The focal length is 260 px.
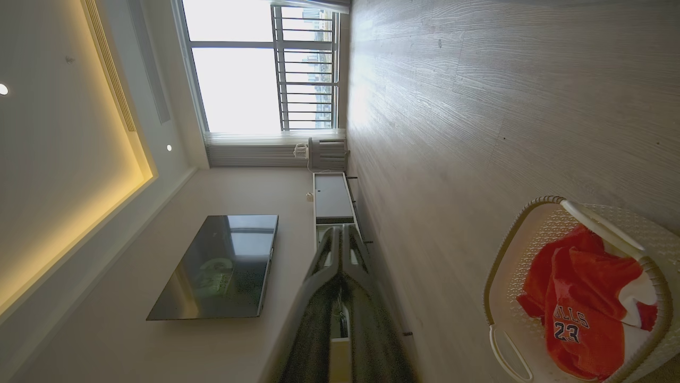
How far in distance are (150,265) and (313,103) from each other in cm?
291.3

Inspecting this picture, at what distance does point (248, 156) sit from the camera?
4055mm

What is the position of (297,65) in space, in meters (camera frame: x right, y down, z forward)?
(-0.607, -1.843, 3.831)

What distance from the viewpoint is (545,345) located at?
0.458m

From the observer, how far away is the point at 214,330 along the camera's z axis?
1827 mm

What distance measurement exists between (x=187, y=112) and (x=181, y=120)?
16.0 centimetres

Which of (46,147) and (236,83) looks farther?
(236,83)

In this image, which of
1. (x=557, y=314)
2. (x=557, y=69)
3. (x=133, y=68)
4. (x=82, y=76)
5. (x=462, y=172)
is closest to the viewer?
(x=557, y=314)

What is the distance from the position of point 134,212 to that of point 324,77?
9.881ft

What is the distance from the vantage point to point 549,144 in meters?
0.539

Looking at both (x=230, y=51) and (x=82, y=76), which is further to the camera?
(x=230, y=51)

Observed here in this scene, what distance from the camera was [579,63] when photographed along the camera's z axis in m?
0.462

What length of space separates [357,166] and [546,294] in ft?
8.541

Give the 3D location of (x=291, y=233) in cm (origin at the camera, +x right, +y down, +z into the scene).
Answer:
(-48.3, 43.1, 265.5)

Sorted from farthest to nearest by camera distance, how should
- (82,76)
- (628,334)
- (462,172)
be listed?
1. (82,76)
2. (462,172)
3. (628,334)

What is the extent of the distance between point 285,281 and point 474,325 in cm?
160.0

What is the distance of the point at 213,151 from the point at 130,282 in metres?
2.308

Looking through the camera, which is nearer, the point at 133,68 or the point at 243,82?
the point at 133,68

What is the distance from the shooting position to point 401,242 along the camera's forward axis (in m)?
1.546

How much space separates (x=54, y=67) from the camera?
2237 millimetres

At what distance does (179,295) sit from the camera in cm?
197.5

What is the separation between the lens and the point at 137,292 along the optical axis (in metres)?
2.158

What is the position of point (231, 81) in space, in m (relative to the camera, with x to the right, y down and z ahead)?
(-1.649, -1.676, 4.002)
